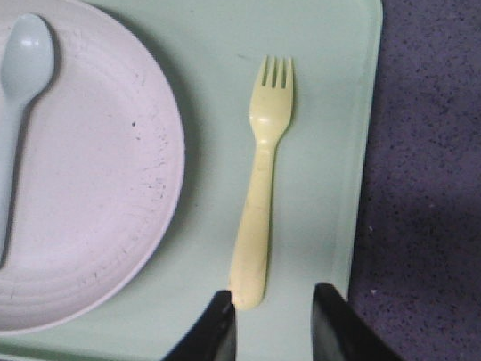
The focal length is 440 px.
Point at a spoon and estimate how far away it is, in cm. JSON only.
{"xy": [28, 64], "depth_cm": 26.7}
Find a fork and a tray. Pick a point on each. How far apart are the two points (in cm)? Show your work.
Fork: pixel (273, 91), depth ≈ 27.0 cm
Tray: pixel (209, 42), depth ≈ 28.1 cm
Difference across the image ≈ 5.2 cm
Depth difference = 28.1 - 27.0 = 1.1 cm
Distance = √(difference across the image² + depth difference²) = √(5.2² + 1.1²) = 5.3 cm
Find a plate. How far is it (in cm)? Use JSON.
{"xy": [101, 176], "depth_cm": 27.0}
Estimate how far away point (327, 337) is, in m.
0.094
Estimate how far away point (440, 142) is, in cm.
27.7
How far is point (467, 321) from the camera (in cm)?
26.6
